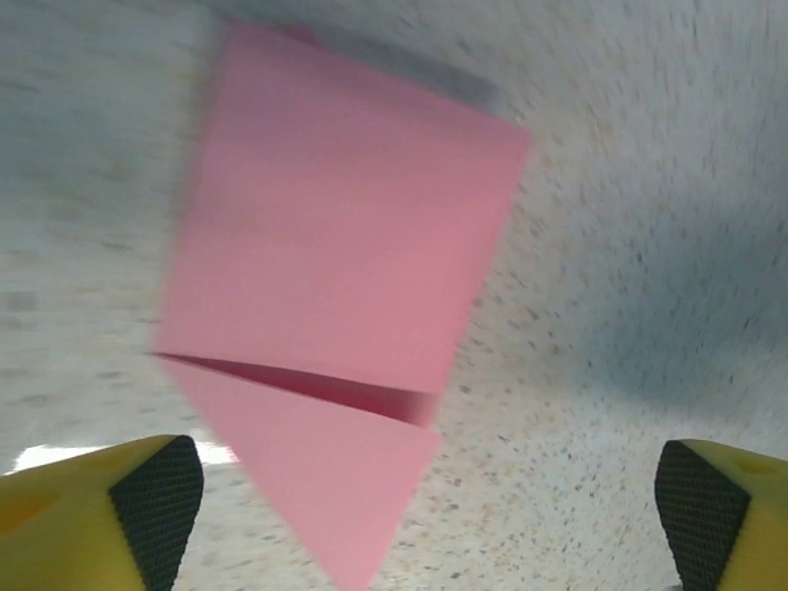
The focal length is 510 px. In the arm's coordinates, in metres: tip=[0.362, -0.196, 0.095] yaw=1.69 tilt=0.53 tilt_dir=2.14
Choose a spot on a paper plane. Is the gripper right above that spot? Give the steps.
Paper plane: pixel (335, 276)
Spot straight below the gripper: (307, 322)
Gap right in the image: about 0.010 m
Gap up in the image: about 0.015 m
Image right, in the arm's axes = (cos(yaw), sin(yaw)) = (cos(1.69), sin(1.69)) = (-0.119, 0.993)
Image up, in the arm's axes = (-sin(yaw), cos(yaw)) = (-0.993, -0.119)
Move = gap right * image right + gap up * image up = 0.010 * (-0.119, 0.993) + 0.015 * (-0.993, -0.119) = (-0.016, 0.008) m
Target = tip + move = (0.362, -0.196) + (-0.016, 0.008) = (0.346, -0.188) m
Distance to move = sqrt((-0.016)^2 + 0.008^2) = 0.018 m
Lined up (within 0.02 m)? 0.018 < 0.02, so yes
